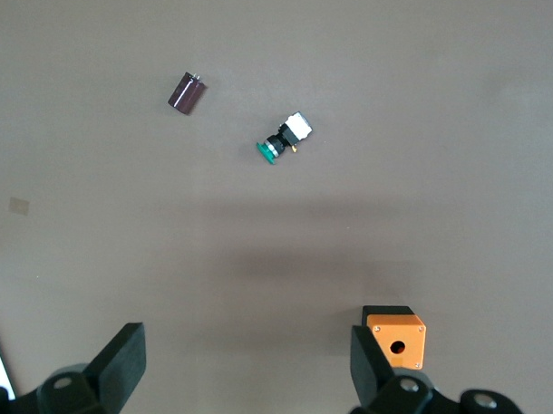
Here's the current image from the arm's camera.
How far does the camera sit from the surface at (547,97)? Answer: 50.7cm
From the camera, how far is the surface at (532,393)? Answer: 59.4cm
Checking: how far is the surface at (316,70) from my camera right now? Answer: 50.1cm
Find the depth of the surface at (251,378). Answer: 59.1cm
Please estimate how far the surface at (103,178) lies from the surface at (547,97). Answer: 66.7cm
For the log: distance between the surface at (251,378) and the surface at (360,184)? Answer: 37.0cm
